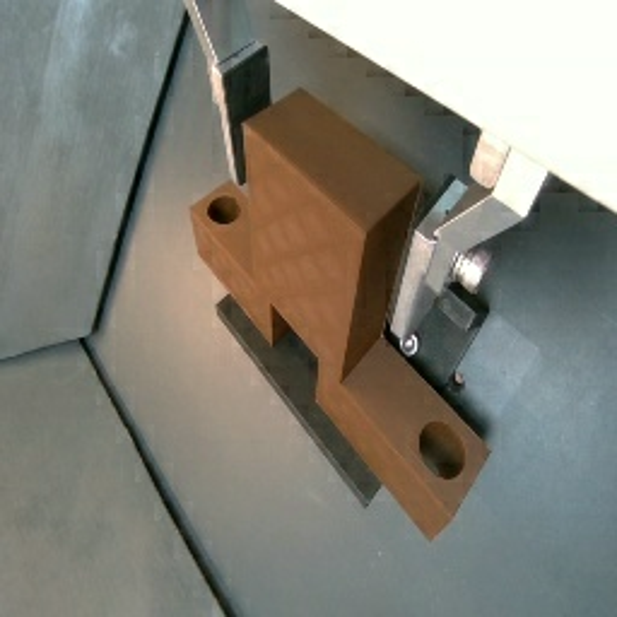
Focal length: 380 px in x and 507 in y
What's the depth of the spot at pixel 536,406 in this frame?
17.1 centimetres
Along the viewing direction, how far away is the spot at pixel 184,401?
29.8 centimetres
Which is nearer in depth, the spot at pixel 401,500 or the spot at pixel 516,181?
The spot at pixel 516,181
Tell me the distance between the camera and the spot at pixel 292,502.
24.4 centimetres
